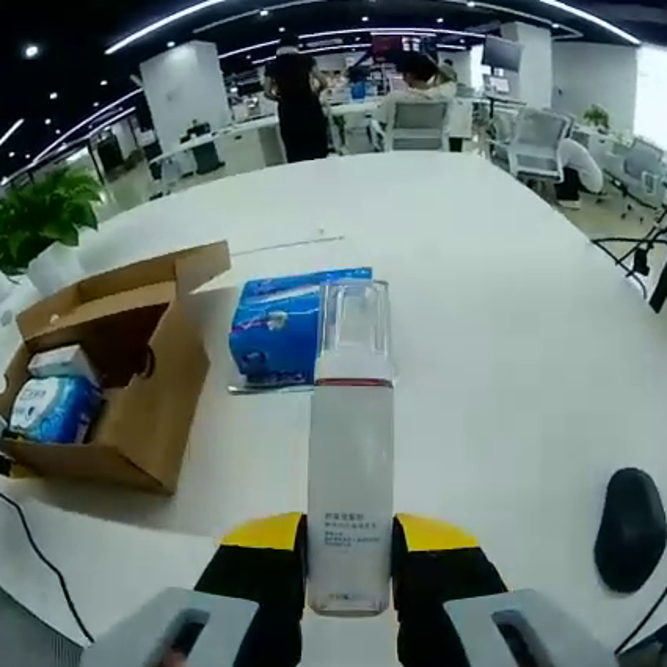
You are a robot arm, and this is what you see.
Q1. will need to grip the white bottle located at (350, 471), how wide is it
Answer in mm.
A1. Roughly 25 mm.

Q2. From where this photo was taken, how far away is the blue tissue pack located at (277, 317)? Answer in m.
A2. Depth: 0.272 m.

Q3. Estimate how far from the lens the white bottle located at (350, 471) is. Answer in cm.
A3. 9.5 cm.

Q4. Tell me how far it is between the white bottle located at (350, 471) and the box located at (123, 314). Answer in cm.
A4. It's about 29.7 cm.

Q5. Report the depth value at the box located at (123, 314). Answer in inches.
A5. Close to 10.9 in.

